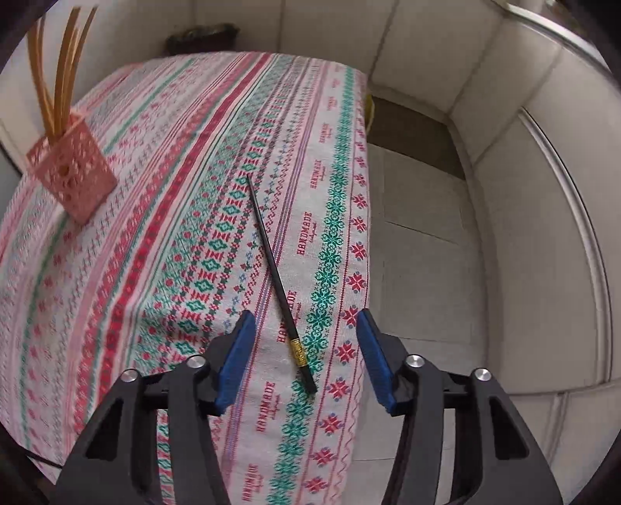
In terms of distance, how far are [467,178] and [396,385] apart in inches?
36.61

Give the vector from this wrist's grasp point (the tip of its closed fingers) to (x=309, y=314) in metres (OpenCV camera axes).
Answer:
(0.002, 0.006, 0.046)

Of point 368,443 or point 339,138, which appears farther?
point 368,443

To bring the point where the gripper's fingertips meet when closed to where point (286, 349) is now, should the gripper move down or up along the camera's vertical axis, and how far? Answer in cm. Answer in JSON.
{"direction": "down", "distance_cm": 2.9}

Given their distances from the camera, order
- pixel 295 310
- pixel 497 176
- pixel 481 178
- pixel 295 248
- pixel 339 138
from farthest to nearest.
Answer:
pixel 481 178
pixel 497 176
pixel 339 138
pixel 295 248
pixel 295 310

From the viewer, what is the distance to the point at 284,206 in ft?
0.69

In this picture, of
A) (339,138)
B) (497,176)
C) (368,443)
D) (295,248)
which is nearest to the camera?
(295,248)

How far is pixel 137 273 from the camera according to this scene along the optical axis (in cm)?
16.8

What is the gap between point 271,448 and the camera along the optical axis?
0.13 metres

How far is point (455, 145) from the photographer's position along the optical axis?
2.612 feet

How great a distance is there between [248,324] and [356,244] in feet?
0.43

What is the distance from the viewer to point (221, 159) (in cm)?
22.6

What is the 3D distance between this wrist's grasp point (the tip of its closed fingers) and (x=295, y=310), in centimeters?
4.7

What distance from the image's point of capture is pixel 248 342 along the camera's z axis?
0.327 ft

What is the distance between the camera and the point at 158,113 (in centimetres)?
24.7

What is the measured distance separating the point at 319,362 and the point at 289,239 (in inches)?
3.95

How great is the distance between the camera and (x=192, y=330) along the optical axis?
0.16 metres

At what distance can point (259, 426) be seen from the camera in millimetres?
137

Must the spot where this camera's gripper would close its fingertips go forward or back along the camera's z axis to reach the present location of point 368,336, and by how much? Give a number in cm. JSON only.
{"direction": "back", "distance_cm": 3.5}

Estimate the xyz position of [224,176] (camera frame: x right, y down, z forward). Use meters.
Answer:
(-0.081, -0.081, 0.219)

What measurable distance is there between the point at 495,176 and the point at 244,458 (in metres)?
0.86

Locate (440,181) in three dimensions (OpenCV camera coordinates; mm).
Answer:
(478, -268, 725)

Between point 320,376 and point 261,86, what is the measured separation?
37.4 cm

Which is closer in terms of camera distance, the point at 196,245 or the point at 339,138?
the point at 196,245

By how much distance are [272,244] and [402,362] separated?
5.64 inches

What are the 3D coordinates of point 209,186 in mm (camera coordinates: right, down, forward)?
(-94, -69, 212)

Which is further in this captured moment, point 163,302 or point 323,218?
point 323,218
